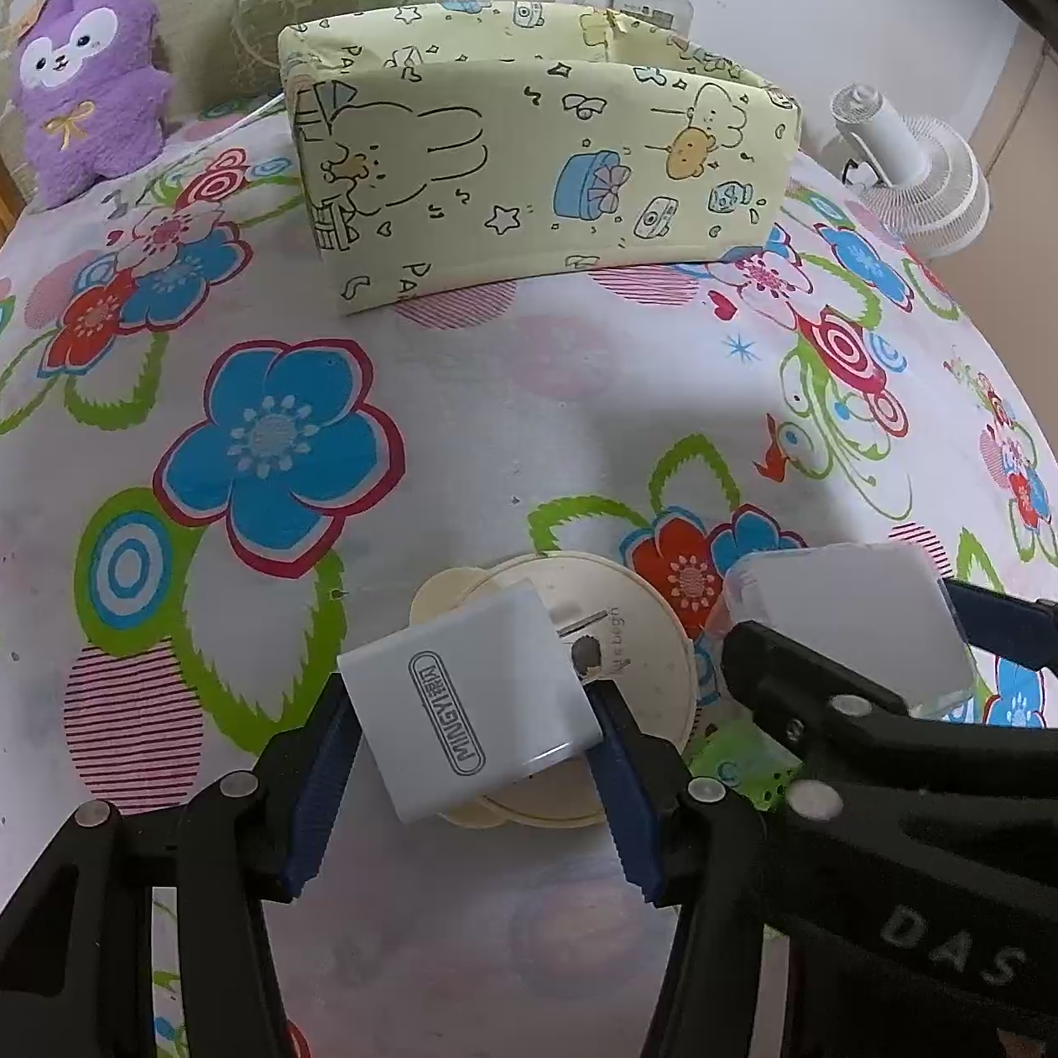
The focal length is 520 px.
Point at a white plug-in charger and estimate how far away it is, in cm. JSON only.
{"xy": [473, 700], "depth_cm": 10.0}
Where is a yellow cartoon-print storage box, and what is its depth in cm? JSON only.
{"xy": [469, 143], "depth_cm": 12.1}
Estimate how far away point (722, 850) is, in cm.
5.7
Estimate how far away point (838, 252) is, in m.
0.22
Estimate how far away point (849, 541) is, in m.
0.15
